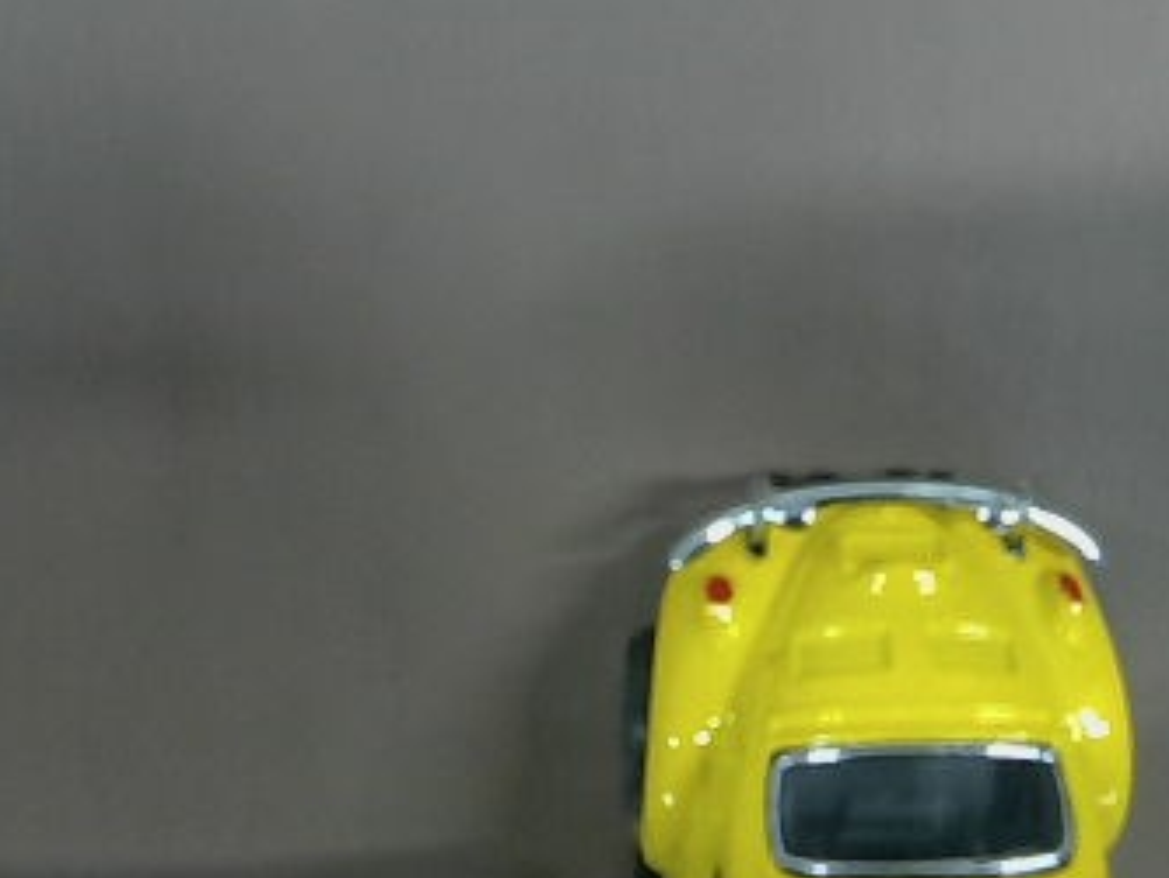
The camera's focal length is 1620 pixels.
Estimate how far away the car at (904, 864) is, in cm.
15.0
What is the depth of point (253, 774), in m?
0.18
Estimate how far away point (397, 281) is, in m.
0.16
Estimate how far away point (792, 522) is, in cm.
16.0
